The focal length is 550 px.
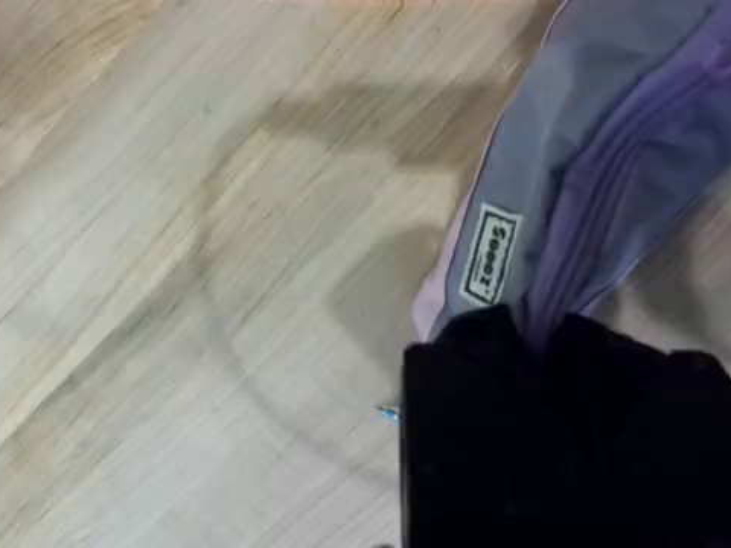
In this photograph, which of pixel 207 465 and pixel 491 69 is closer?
pixel 491 69

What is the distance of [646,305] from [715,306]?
32mm

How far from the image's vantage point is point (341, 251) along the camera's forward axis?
0.281 metres

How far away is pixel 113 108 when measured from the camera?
28.4 centimetres

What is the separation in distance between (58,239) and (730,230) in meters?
0.337

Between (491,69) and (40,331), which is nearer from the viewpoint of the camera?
(491,69)

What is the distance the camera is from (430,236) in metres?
0.275

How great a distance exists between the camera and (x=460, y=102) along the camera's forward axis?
263mm

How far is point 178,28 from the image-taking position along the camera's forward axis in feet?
0.899

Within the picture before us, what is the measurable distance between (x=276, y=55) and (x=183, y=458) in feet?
0.720

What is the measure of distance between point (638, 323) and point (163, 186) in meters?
0.248

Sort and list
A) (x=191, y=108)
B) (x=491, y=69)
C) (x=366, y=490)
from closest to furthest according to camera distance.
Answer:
1. (x=491, y=69)
2. (x=191, y=108)
3. (x=366, y=490)

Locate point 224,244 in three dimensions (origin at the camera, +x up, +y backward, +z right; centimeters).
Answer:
(1.5, -28.9, -7.2)

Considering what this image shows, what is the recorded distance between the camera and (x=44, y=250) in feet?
0.989

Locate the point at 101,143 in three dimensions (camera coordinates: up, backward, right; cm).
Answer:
(6.6, -28.8, -13.4)

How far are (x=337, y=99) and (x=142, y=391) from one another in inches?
7.39

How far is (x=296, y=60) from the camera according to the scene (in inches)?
10.61

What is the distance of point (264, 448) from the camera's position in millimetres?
304

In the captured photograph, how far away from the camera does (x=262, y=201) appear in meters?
0.282

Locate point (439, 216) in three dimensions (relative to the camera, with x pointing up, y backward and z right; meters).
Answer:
(0.028, -0.272, 0.037)

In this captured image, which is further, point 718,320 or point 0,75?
point 0,75

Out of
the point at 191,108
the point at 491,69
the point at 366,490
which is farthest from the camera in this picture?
the point at 366,490
